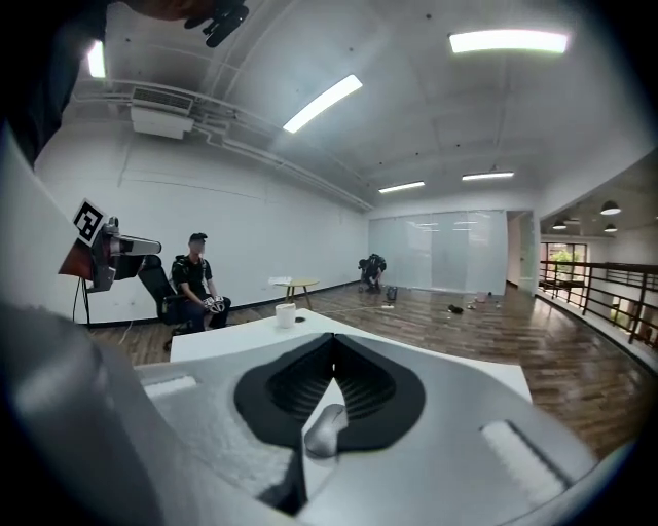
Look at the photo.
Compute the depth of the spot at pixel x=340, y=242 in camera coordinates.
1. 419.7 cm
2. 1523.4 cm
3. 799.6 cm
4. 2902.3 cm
1. 419.7 cm
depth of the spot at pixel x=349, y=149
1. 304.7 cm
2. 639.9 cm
1. 304.7 cm
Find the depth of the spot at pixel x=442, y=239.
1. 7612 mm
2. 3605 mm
2. 3605 mm
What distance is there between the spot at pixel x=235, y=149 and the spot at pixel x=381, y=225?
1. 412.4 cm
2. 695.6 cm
1. 412.4 cm
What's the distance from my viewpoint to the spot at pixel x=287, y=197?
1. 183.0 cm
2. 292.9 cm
2. 292.9 cm
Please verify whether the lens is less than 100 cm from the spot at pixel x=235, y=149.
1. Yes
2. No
2. No
